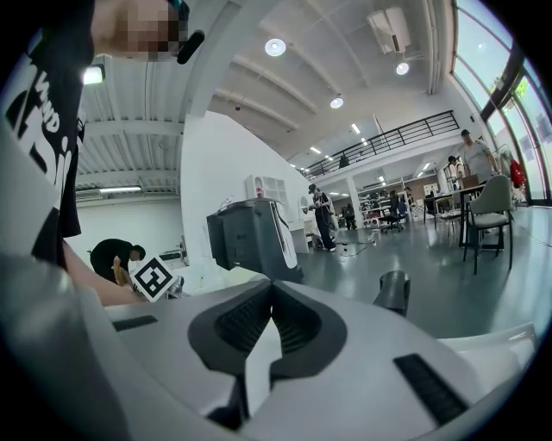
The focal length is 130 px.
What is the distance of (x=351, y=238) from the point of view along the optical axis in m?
3.531

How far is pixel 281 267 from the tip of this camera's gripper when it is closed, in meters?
1.244

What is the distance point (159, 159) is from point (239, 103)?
14.165ft

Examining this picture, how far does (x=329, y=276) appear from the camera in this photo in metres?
1.500

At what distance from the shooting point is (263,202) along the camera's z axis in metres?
1.289

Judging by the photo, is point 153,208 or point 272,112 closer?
point 153,208

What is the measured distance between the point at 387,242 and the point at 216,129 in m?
4.479

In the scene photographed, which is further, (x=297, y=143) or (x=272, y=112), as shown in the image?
(x=297, y=143)

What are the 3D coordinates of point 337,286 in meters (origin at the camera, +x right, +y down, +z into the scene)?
(0.673, 0.745, 1.230)

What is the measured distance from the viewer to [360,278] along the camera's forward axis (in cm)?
125.2

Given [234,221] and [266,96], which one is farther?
[266,96]

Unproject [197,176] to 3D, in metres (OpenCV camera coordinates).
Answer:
(-0.871, -0.466, 1.320)

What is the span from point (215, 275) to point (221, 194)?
1818 mm

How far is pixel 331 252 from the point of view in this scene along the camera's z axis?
254.4 cm

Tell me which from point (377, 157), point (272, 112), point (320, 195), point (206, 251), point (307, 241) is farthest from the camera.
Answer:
point (272, 112)

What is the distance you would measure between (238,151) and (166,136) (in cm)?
155.0

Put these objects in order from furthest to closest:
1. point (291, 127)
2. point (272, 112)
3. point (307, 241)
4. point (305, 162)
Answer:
point (305, 162), point (291, 127), point (272, 112), point (307, 241)

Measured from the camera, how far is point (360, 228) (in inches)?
192.60

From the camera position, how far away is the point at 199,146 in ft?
4.450

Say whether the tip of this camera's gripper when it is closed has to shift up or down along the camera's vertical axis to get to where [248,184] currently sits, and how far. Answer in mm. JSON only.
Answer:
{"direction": "up", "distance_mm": 753}

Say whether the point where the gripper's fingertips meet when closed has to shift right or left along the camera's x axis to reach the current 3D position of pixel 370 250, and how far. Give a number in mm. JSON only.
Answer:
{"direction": "right", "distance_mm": 1799}

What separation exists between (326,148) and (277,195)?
6806 mm

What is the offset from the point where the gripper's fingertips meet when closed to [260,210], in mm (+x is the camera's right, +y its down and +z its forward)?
(-135, -116, 1133)

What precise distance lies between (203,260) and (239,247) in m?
0.413

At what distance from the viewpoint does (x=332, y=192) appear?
7.310m

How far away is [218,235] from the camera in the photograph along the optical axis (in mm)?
1491

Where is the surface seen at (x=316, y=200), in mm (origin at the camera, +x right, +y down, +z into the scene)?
(918, -371, 2766)
